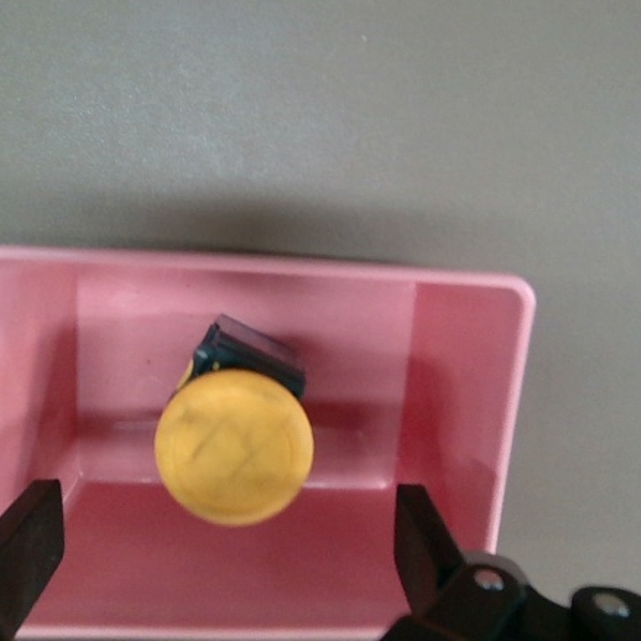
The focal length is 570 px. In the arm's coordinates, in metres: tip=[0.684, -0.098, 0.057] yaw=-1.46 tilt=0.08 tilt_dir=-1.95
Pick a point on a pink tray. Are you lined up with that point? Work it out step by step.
Pink tray: at (84, 337)
Where the gripper would land: (232, 424)
Error right in the picture ≈ -0.053 m
Error up in the picture ≈ 0.036 m
Picture right, in the arm's axes = (cos(yaw), sin(yaw)) = (cos(-1.46), sin(-1.46)) = (0.111, -0.994)
Picture up, in the arm's axes = (-sin(yaw), cos(yaw)) = (0.994, 0.111)
Move = error right × picture right + error up × picture up = -0.053 × (0.111, -0.994) + 0.036 × (0.994, 0.111) = (0.030, 0.057) m
Goal = tip + move = (0.684, -0.098) + (0.030, 0.057) = (0.714, -0.041) m
Length of the move = √(0.030² + 0.057²) = 0.064 m
Lined up (within 0.02 m)? 0.064 ≥ 0.02, so no
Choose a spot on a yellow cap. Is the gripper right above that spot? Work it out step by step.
Yellow cap: at (233, 439)
Where the gripper would land: (232, 424)
Error right in the picture ≈ 0.000 m
Error up in the picture ≈ 0.028 m (measured parallel to the ground, though from here the point appears below the landing spot)
Picture right, in the arm's axes = (cos(yaw), sin(yaw)) = (cos(-1.46), sin(-1.46)) = (0.111, -0.994)
Picture up, in the arm's axes = (-sin(yaw), cos(yaw)) = (0.994, 0.111)
Move = error right × picture right + error up × picture up = 0.000 × (0.111, -0.994) + 0.028 × (0.994, 0.111) = (0.028, 0.003) m
Goal = tip + move = (0.684, -0.098) + (0.028, 0.003) = (0.712, -0.095) m
Length of the move = √(0.028² + 0.003²) = 0.028 m
Lined up (within 0.02 m)? 0.028 ≥ 0.02, so no
